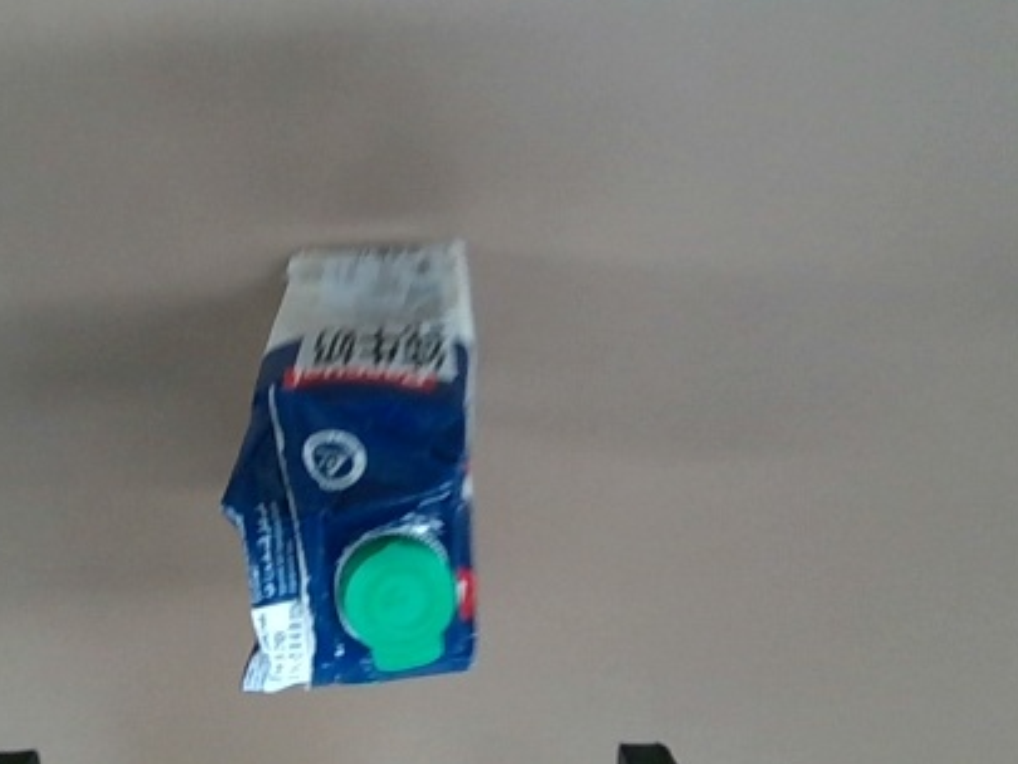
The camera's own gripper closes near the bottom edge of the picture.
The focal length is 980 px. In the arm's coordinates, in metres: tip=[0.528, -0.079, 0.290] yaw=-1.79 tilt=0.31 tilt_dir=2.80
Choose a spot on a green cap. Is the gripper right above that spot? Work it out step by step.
Green cap: pixel (398, 586)
Where the gripper would land: (367, 452)
Gap right in the picture ≈ 0.009 m
Gap up in the picture ≈ -0.030 m
Picture right, in the arm's axes = (cos(yaw), sin(yaw)) = (cos(-1.79), sin(-1.79)) = (-0.217, -0.976)
Picture up, in the arm's axes = (-sin(yaw), cos(yaw)) = (0.976, -0.217)
Move = gap right × picture right + gap up × picture up = 0.009 × (-0.217, -0.976) + (-0.030) × (0.976, -0.217) = (-0.031, -0.002) m
Goal = tip + move = (0.528, -0.079) + (-0.031, -0.002) = (0.497, -0.081) m
Length of the move = √((-0.031)² + (-0.002)²) = 0.031 m
Lined up (within 0.02 m)? 0.031 ≥ 0.02, so no
